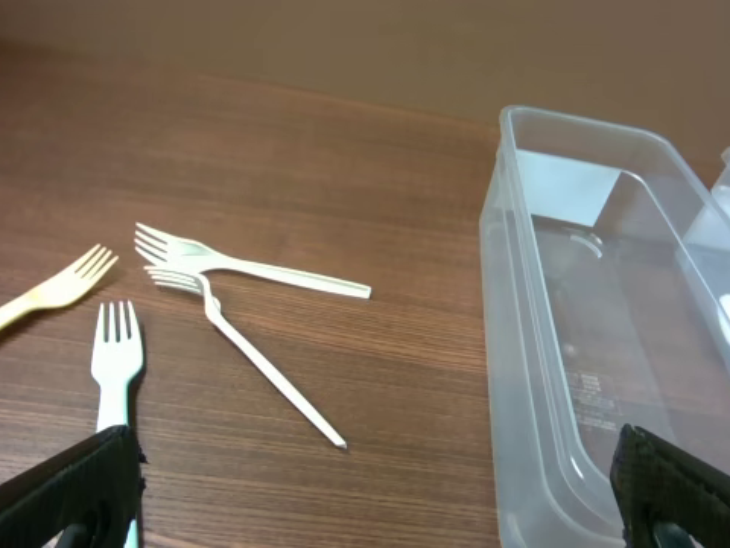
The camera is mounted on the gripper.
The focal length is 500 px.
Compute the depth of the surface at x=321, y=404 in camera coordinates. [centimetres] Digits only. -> 27.3
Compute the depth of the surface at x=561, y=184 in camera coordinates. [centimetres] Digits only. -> 40.4
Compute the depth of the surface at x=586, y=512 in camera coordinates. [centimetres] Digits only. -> 15.6
